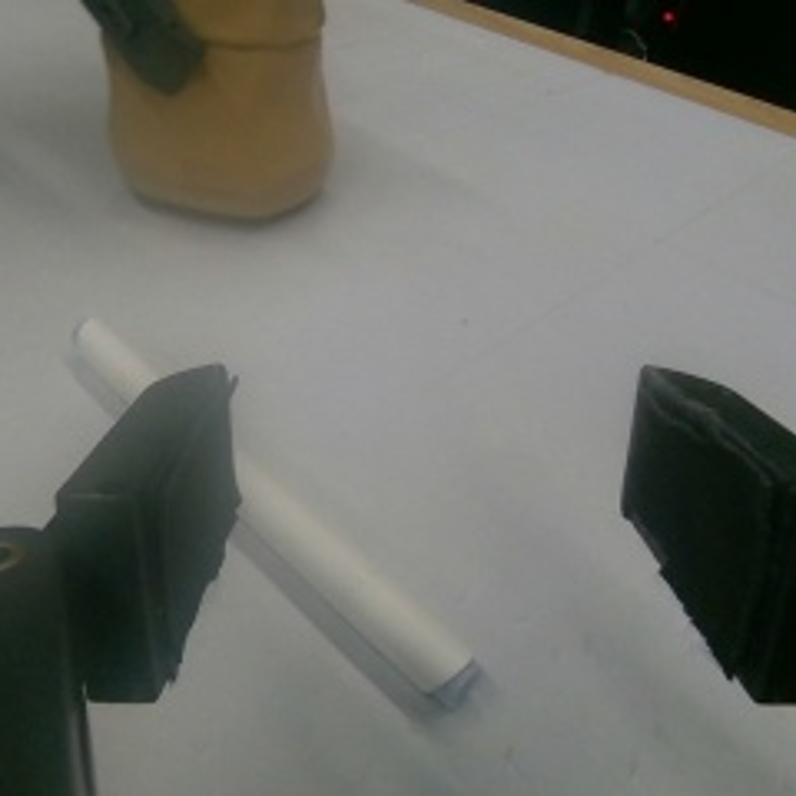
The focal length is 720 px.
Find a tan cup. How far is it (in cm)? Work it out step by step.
Location: (220, 147)
Endpoints: (111, 109), (326, 109)
Apparent size = 326 − 111 = 215 px
Physical size ≈ 7.6 cm
Depth = focal length × physical size / apparent size = 720 × 7.6 / 215 = 25.5 cm
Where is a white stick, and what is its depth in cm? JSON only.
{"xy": [396, 625], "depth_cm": 14.2}
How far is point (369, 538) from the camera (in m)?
0.171
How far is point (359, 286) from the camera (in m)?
0.247
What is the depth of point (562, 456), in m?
0.195
